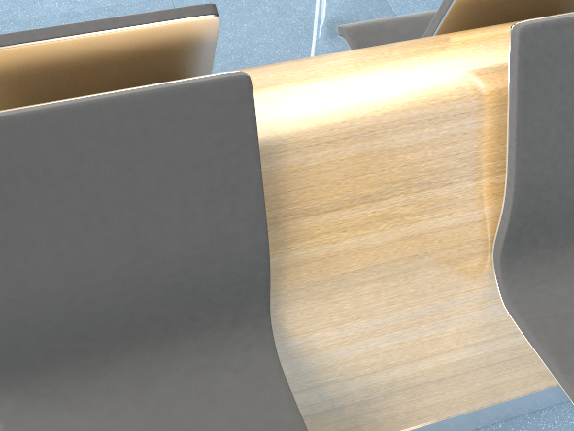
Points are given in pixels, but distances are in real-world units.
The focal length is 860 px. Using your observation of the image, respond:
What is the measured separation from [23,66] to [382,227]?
27.5 inches

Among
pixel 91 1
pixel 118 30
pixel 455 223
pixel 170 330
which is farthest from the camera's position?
pixel 91 1

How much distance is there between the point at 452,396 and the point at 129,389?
2.37 ft

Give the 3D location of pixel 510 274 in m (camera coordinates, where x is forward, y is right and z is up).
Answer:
(1.71, 0.44, -0.12)

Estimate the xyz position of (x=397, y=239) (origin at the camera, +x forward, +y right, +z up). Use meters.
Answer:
(1.64, 0.21, -0.04)

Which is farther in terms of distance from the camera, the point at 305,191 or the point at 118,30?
the point at 305,191

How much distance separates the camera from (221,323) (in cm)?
155

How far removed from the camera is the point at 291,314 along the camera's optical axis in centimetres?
164

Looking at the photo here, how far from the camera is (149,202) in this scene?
136 centimetres

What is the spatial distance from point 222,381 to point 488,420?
70 cm

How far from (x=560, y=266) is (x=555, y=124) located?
33 centimetres

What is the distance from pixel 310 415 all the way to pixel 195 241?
54 centimetres

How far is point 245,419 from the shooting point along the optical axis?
1.50 metres

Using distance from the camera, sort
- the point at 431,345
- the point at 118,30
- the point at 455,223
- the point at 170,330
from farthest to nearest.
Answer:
the point at 431,345
the point at 455,223
the point at 170,330
the point at 118,30

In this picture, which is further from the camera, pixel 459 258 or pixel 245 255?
pixel 459 258

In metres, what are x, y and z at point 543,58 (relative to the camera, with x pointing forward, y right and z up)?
(1.48, 0.45, 0.27)

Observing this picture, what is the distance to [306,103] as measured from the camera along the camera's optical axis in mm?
1473

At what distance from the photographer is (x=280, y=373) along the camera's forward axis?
157cm

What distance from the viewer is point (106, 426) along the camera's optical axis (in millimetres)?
1483

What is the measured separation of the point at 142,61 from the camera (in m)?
1.52

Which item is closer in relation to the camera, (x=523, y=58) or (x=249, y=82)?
(x=249, y=82)

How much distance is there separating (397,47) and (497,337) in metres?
0.67

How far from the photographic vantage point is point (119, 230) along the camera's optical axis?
1367 millimetres
